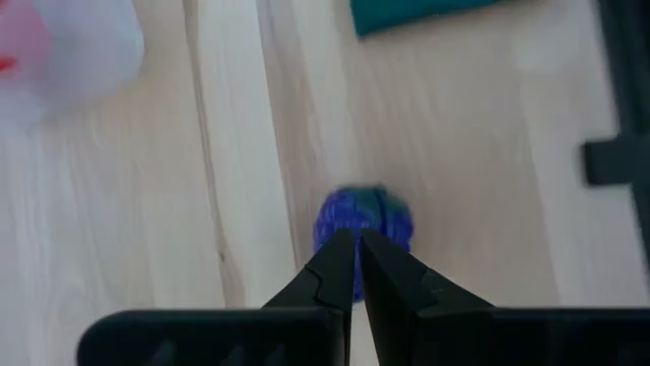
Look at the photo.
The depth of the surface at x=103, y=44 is 20.9 cm.
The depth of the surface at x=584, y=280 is 15.9 cm.
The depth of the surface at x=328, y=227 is 14.4 cm.
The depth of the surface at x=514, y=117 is 16.9 cm.
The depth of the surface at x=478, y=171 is 17.0 cm.
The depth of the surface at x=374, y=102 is 18.0 cm.
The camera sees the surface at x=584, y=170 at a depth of 16.3 cm.
